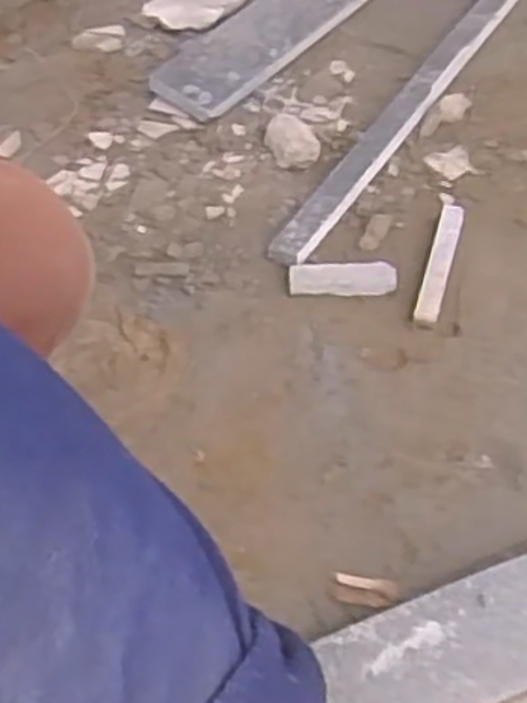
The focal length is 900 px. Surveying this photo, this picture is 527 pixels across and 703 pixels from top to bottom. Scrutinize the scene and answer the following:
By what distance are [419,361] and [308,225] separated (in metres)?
0.159

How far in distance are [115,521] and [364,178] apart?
0.690m

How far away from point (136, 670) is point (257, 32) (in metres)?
0.883

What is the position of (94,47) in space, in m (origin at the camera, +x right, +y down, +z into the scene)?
(-0.194, -0.350, 0.991)

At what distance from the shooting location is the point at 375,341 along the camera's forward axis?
79.0 cm

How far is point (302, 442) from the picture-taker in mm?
739

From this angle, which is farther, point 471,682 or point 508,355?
point 508,355

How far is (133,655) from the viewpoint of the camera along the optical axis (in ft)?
0.708

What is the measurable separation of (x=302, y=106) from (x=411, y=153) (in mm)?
127

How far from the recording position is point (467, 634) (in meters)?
0.640

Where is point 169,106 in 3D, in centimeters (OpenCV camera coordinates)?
(-9.8, -25.9, 92.4)

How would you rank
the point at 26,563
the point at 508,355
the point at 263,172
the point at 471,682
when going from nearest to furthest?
the point at 26,563 → the point at 471,682 → the point at 508,355 → the point at 263,172

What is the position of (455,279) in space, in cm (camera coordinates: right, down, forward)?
(16.6, -6.5, 80.8)

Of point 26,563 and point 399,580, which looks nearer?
point 26,563

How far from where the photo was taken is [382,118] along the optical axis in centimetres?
90.3

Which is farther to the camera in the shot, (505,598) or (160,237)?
(160,237)

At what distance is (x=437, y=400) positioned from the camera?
760 mm

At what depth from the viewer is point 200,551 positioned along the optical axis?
242 mm

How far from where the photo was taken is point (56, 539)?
0.204 meters

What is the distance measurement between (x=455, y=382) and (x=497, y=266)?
0.127 metres

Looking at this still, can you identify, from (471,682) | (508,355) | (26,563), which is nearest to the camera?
(26,563)

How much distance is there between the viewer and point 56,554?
20.4 cm

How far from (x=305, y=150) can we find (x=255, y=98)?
97mm
